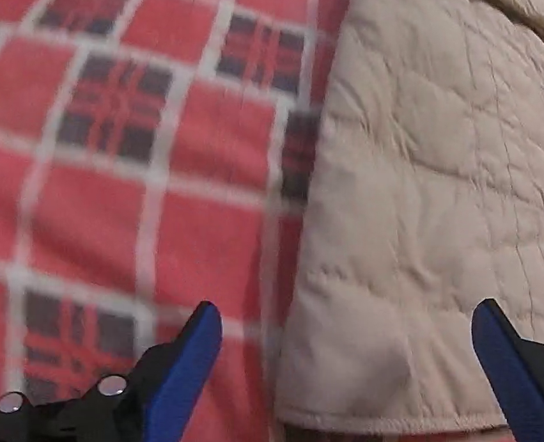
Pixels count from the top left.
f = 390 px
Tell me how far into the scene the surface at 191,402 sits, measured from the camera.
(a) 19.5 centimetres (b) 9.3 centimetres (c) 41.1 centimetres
(b)
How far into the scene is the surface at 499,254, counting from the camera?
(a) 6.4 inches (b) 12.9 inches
(a)
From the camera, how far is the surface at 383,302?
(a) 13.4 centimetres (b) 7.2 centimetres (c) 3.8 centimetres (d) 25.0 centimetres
(a)
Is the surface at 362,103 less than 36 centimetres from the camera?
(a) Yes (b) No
(a)
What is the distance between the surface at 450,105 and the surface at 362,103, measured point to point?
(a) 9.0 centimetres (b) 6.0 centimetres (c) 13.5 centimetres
(b)
